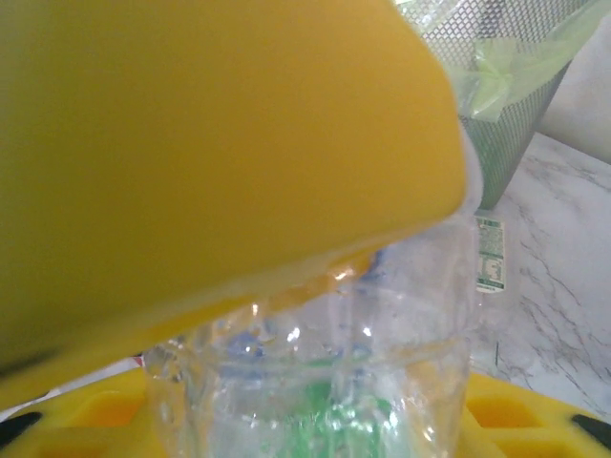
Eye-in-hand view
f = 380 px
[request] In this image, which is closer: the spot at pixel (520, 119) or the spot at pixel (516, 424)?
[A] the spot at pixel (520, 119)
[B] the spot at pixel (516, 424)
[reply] B
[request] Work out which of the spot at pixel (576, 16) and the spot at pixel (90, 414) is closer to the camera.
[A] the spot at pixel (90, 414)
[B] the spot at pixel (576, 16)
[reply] A
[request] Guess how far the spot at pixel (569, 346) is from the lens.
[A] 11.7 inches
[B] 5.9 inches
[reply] A
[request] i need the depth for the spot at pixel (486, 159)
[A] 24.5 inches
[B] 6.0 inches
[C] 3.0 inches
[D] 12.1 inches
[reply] D
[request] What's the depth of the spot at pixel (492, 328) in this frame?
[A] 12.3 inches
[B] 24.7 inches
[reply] A
